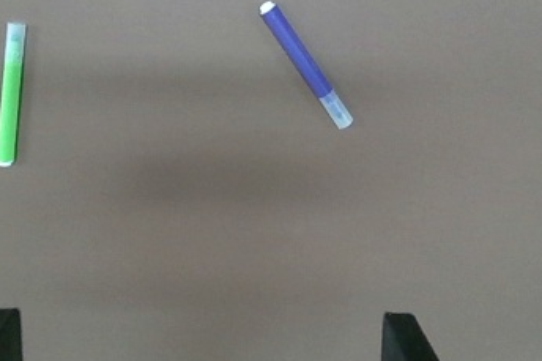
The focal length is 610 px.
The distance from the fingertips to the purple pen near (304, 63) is 38.8 cm.
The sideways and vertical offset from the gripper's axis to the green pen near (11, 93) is 19.7 cm to the left and 3.0 cm up.
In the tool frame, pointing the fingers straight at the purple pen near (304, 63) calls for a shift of 6.4 cm to the right and 5.7 cm up.
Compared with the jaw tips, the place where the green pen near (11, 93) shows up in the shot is higher.
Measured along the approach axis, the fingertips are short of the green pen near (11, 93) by 38.4 cm.
